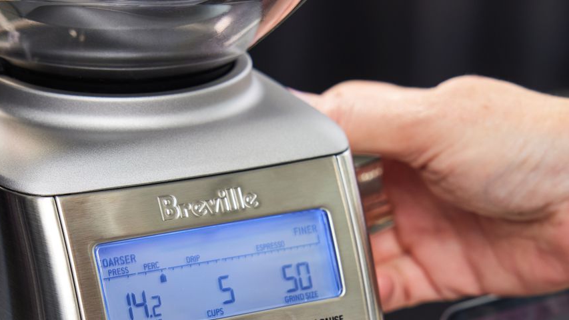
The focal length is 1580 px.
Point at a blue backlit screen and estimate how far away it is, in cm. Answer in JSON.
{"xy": [217, 272], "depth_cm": 57.0}
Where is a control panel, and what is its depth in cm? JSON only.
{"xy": [226, 318], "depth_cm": 57.0}
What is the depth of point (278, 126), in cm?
59.2
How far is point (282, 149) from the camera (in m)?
0.583
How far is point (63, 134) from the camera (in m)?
0.566
